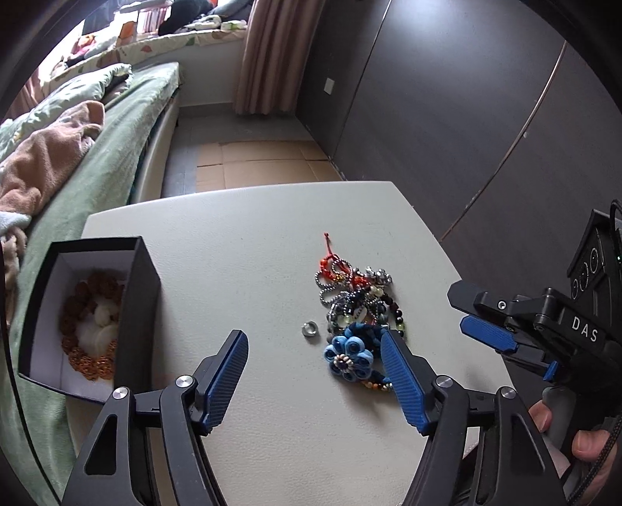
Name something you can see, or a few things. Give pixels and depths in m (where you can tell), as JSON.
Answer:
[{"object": "brown bead bracelet", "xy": [89, 331]}, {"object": "pink blanket", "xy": [51, 164]}, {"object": "small silver ring", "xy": [309, 329]}, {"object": "blue flower bracelet", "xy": [350, 356]}, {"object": "white table", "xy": [241, 249], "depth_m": 0.219}]

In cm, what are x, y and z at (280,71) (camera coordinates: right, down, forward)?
(-19.8, -122.5, 108.8)

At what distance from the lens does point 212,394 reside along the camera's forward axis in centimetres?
6.8

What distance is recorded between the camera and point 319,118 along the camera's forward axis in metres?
1.185

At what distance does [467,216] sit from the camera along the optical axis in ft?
1.797

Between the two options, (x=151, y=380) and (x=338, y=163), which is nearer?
(x=151, y=380)

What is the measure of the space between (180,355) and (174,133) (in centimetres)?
148.5

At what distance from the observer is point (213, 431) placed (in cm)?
12.8

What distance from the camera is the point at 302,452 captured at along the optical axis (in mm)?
134

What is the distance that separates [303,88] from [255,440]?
175.4 cm

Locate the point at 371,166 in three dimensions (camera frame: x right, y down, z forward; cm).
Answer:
(24.0, -42.2, 88.7)

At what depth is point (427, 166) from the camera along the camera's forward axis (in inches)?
25.13

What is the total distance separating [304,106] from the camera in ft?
4.293

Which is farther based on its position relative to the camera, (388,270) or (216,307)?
(388,270)

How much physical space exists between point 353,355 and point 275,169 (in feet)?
3.412

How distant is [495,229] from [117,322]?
28.18 inches

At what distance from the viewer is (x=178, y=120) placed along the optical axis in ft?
3.861

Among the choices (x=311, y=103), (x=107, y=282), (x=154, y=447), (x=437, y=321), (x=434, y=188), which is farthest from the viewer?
(x=311, y=103)
